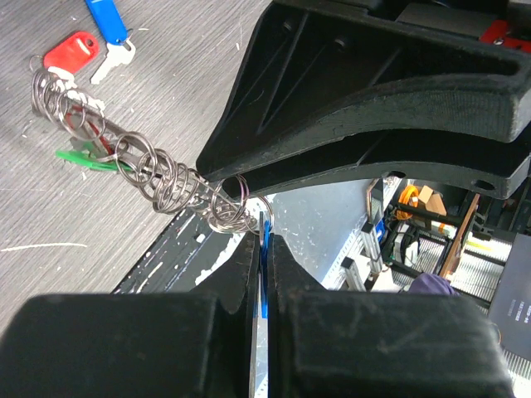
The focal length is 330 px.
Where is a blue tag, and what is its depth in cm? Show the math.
Location: (105, 14)
Edge pixels: (98, 24), (119, 14)
Span in pixels = sqrt((119 - 98)^2 + (24 - 14)^2) = 23 px
Actual span: about 2.1 cm
Distance from the camera = focal length * actual span / span in pixels = 330 * 2.1 / 23 = 30.1 cm
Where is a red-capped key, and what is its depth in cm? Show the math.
Location: (78, 50)
Edge pixels: (55, 66), (95, 38)
Span in pixels = sqrt((95 - 55)^2 + (66 - 38)^2) = 49 px
Actual span: about 4.1 cm
Distance from the camera = focal length * actual span / span in pixels = 330 * 4.1 / 49 = 27.6 cm
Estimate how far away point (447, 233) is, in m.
3.656
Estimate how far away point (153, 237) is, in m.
0.387
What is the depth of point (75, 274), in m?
0.328
